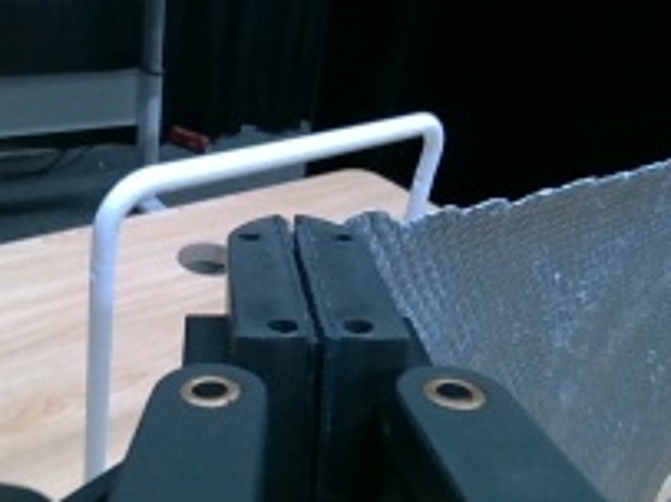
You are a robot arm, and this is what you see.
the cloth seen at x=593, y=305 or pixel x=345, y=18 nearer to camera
The cloth seen at x=593, y=305
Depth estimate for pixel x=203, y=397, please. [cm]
7.0 centimetres
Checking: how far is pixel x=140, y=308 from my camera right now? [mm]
467 millimetres
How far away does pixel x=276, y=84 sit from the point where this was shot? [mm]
2592 millimetres
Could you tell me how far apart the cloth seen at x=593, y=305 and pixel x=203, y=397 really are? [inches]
5.4 inches
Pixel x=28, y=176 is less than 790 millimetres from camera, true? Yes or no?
No
